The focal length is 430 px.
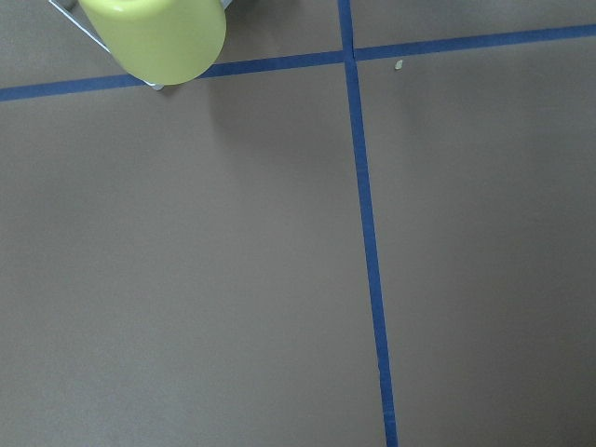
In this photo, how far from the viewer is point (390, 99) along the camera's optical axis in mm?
354

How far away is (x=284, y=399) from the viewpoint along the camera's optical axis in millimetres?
366

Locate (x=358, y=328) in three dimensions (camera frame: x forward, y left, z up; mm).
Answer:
(365, -51, -86)

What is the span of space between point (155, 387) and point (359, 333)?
17.7 centimetres

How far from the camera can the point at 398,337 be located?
36.7 cm

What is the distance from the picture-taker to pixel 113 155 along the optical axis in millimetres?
348

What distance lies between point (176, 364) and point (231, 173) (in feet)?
0.542

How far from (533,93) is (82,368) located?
0.437 m

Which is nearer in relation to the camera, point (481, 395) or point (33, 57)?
point (33, 57)

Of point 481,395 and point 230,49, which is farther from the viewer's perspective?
point 481,395

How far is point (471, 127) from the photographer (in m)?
0.358

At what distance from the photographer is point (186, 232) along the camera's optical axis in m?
0.354

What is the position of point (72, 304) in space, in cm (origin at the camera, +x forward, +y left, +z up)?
(35.4, 18.5, -6.5)

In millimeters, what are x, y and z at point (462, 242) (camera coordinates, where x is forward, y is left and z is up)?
(364, -138, -14)

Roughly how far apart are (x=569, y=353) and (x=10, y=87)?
51.4 cm

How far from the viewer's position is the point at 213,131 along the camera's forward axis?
0.350 m

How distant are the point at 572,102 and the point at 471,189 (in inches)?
4.37

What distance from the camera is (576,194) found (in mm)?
365

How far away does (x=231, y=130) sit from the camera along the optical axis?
1.151 feet

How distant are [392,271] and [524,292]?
0.379ft
